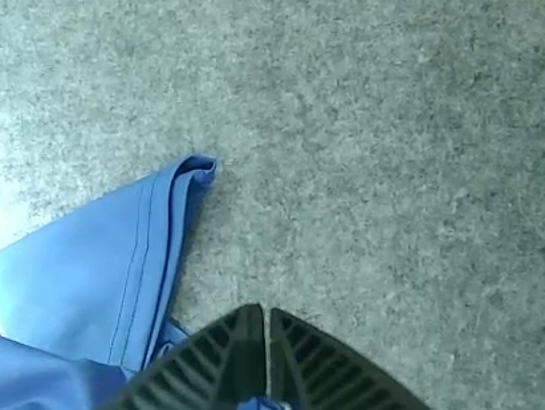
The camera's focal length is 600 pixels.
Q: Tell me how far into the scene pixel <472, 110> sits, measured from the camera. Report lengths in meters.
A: The estimated depth of pixel <472, 110> from the camera is 0.284 m.
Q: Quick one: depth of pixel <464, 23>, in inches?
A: From where the picture was taken, pixel <464, 23> is about 11.4 in away.
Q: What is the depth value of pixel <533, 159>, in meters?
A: Seen from the camera, pixel <533, 159> lies at a depth of 0.277 m.
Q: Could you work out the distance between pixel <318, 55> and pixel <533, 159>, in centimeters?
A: Taking depth into account, pixel <318, 55> and pixel <533, 159> are 11.5 cm apart.
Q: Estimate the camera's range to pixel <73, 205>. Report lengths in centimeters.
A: The camera is separated from pixel <73, 205> by 31.5 cm.
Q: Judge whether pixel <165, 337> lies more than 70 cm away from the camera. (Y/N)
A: N
